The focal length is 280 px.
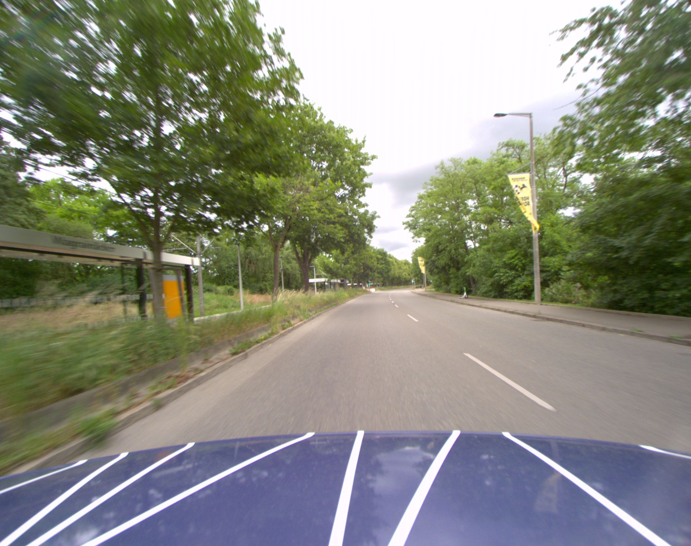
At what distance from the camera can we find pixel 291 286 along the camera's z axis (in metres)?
66.0

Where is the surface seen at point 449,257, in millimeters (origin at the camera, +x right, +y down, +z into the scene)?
(11051, -1588, 29375)

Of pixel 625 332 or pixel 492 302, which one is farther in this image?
pixel 492 302

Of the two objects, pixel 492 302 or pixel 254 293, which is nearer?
pixel 492 302

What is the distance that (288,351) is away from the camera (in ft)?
25.5

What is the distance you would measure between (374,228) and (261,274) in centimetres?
3631

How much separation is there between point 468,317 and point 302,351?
29.3 feet

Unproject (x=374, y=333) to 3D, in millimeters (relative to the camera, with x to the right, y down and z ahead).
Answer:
(1057, 2172, 9995)

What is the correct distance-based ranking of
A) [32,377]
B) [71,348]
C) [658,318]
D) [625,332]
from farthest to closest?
[658,318] > [625,332] > [71,348] > [32,377]

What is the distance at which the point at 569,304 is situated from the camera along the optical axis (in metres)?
14.9

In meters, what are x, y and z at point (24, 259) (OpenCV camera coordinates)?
(-7.66, -0.29, 7.28)

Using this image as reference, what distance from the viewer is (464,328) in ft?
33.1

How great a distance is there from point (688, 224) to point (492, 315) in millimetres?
7266

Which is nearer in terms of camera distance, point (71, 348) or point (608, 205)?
point (71, 348)

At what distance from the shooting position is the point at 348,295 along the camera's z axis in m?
37.1

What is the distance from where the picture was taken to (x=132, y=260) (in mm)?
8663

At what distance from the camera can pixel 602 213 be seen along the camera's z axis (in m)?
8.74

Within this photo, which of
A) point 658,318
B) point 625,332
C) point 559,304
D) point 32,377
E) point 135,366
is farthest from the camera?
point 559,304

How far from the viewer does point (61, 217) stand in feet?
80.0

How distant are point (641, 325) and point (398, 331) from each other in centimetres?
742

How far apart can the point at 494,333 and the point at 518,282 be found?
39.3ft

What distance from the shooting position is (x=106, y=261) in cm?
788

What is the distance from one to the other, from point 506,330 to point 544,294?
11.4m
